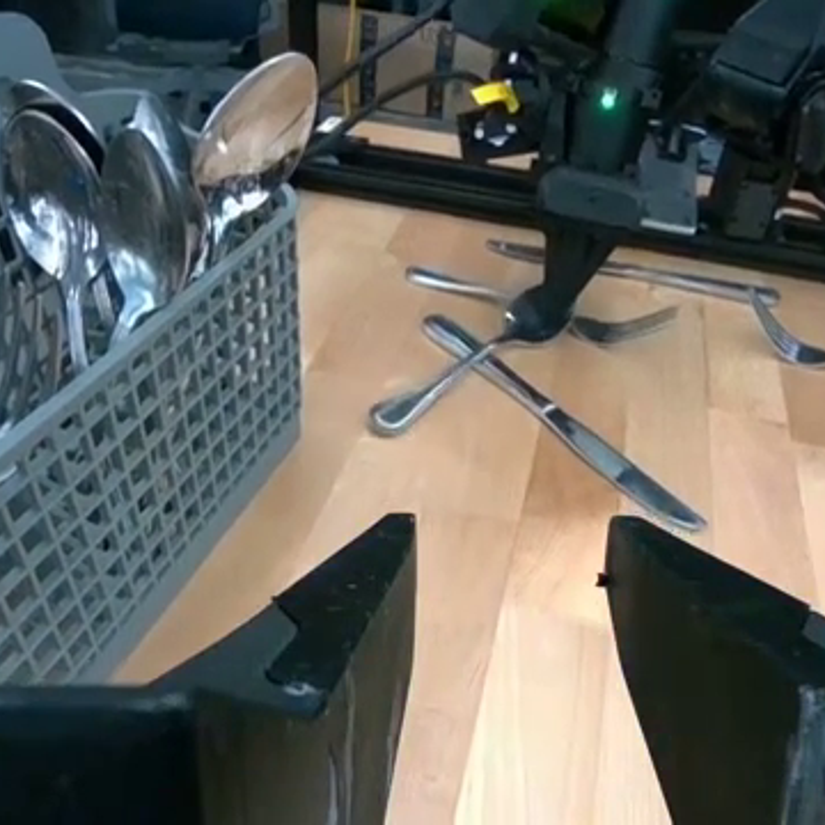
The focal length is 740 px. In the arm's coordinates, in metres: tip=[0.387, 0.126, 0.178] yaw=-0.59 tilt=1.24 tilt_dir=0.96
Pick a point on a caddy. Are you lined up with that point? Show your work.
Caddy: pixel (26, 480)
Where the gripper would land, going straight down: below the image
Offset right in the image ~ -0.117 m
Offset up in the image ~ 0.077 m
Image right, in the arm's axes = (cos(yaw), sin(yaw)) = (cos(-0.59), sin(-0.59)) = (0.831, -0.556)
Image up, in the arm's axes = (-sin(yaw), cos(yaw)) = (0.556, 0.831)
Move = offset right * image right + offset up * image up = -0.117 * (0.831, -0.556) + 0.077 * (0.556, 0.831) = (-0.054, 0.129) m
Target = tip + move = (0.387, 0.126) + (-0.054, 0.129) = (0.333, 0.255) m
Distance to move = sqrt((-0.054)**2 + 0.129**2) = 0.140 m
Lined up (within 0.02 m)? 0.140 >= 0.02, so no
